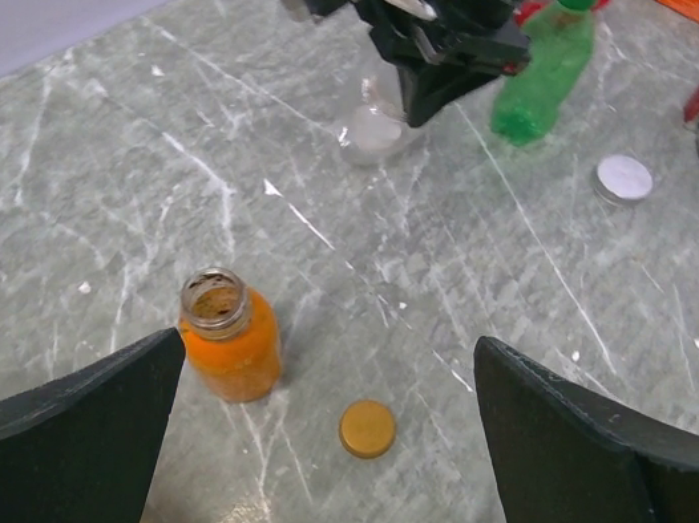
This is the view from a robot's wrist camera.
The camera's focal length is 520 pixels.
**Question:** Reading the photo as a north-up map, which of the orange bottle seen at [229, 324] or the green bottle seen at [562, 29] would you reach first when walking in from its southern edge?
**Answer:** the orange bottle

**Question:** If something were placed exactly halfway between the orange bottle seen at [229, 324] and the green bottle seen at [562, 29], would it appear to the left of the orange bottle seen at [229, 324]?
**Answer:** no

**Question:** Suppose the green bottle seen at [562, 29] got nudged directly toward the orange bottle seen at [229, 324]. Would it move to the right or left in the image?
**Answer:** left

